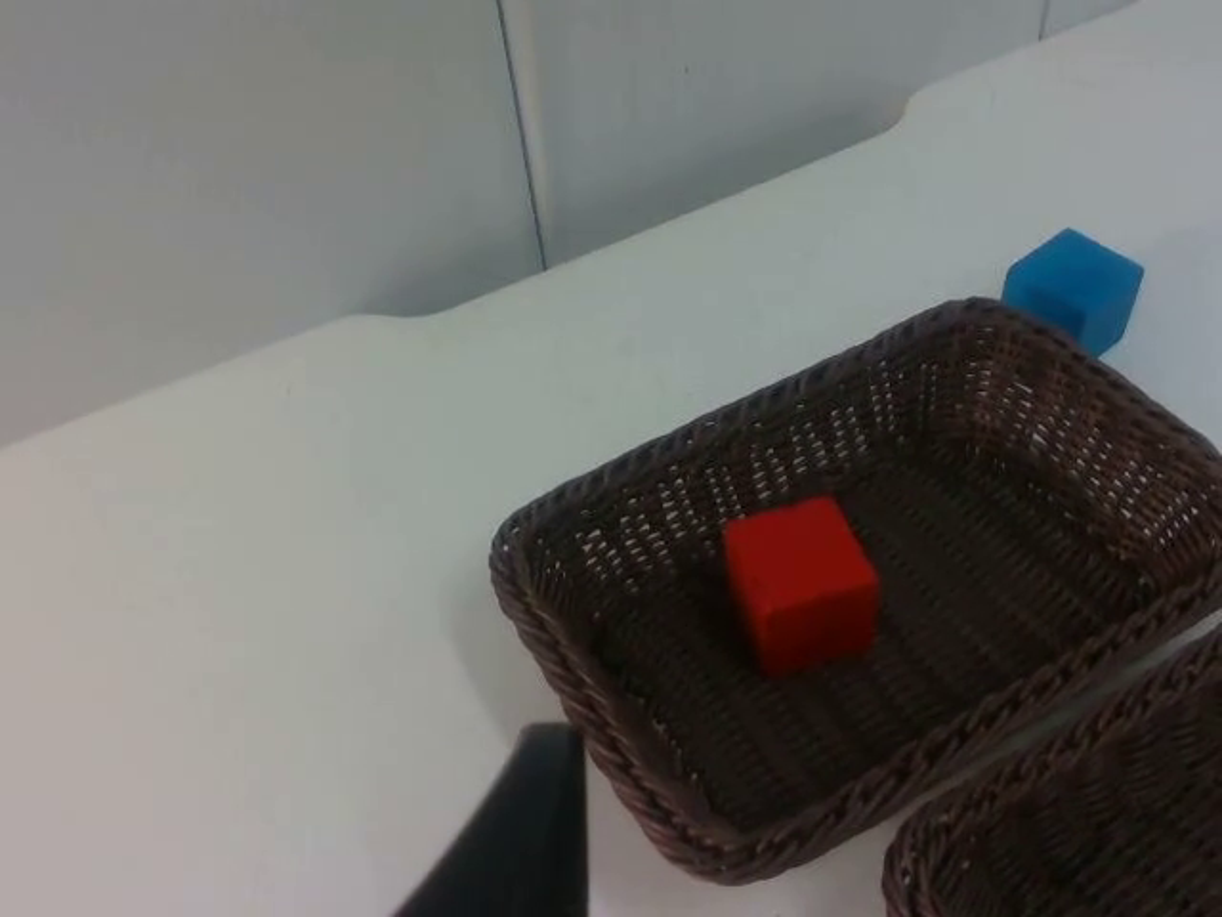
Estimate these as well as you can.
**Question:** Which direction on screen, down or up, brings the red cube at (804, 581) to the blue cube at (1075, 285)?
**Answer:** up

**Question:** In the picture, would the red cube at (804, 581) be moved right or left to get to the blue cube at (1075, 285)?
**Answer:** right

**Question:** Is the red cube at (804, 581) less wide than 0.1 m?
**Answer:** yes

